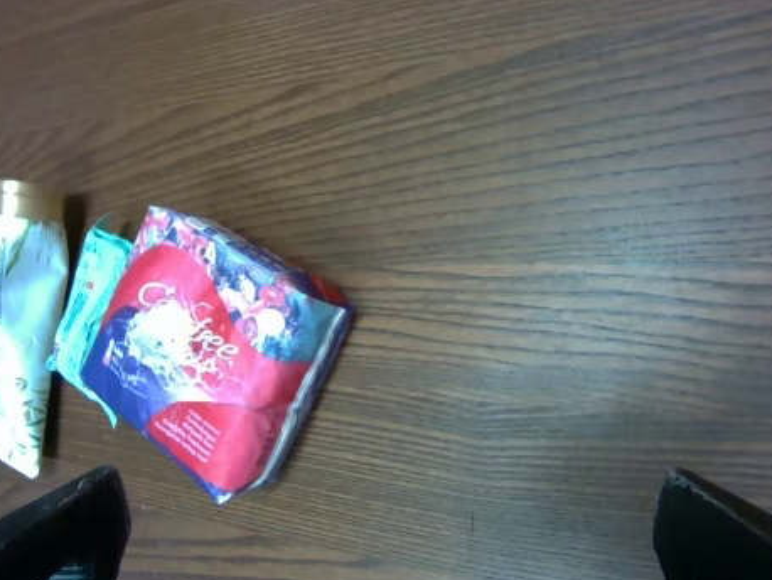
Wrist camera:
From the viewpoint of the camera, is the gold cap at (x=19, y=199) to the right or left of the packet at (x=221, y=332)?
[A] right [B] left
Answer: [B] left
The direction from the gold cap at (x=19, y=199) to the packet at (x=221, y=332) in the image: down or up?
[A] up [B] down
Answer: [B] down
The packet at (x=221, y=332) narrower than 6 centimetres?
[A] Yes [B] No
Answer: [B] No
